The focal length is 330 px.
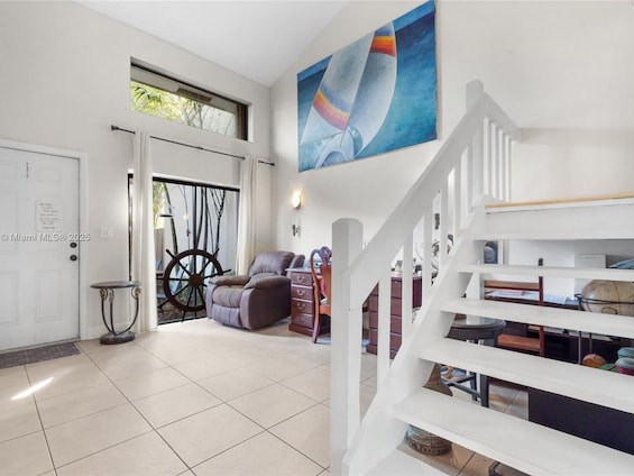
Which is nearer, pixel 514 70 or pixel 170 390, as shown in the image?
pixel 170 390

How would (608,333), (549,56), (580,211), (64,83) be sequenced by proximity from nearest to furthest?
(608,333) → (580,211) → (549,56) → (64,83)

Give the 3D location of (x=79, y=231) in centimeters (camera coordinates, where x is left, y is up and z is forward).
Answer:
(262, 7, 354)

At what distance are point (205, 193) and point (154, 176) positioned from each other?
0.76 metres

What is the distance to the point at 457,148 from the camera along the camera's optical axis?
188 cm

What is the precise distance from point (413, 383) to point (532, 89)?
287cm

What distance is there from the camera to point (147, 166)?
154 inches

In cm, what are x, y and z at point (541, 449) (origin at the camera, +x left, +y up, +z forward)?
(-71, -67, 108)

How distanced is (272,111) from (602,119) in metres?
4.23

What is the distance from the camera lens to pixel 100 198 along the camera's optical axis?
3.68m

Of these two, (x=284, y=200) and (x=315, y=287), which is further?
(x=284, y=200)

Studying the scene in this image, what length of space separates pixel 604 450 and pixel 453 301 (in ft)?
2.45

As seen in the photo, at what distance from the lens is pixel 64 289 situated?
344 cm

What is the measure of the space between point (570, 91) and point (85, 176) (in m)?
4.74

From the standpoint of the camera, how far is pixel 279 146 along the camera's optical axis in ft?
17.4

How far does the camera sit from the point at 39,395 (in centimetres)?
226

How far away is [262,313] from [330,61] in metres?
3.49

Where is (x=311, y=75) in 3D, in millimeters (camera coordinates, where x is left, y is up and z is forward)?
(89, 2345, 4782)

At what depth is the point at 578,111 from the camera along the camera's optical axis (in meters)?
2.77

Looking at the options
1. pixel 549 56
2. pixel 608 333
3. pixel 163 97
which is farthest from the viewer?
pixel 163 97

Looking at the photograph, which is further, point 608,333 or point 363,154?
point 363,154

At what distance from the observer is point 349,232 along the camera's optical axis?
124cm

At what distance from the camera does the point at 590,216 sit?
1731 millimetres
